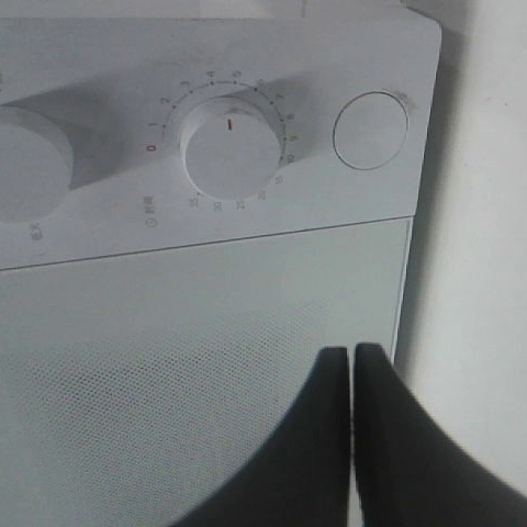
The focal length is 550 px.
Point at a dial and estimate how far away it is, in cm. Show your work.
Pixel: (230, 137)
Edges: (231, 96), (231, 198)
Apparent size = 198 − 96 = 102 px
Real size ≈ 3.9 cm
Depth = focal length × real size ÷ apparent size = 550 × 3.9 ÷ 102 = 21.0 cm
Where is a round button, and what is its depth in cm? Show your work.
Pixel: (373, 121)
Edges: (371, 92), (371, 168)
Apparent size = 168 − 92 = 76 px
Real size ≈ 3.4 cm
Depth = focal length × real size ÷ apparent size = 550 × 3.4 ÷ 76 = 24.6 cm
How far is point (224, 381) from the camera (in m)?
0.29
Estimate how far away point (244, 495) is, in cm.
6.4
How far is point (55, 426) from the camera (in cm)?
26.3
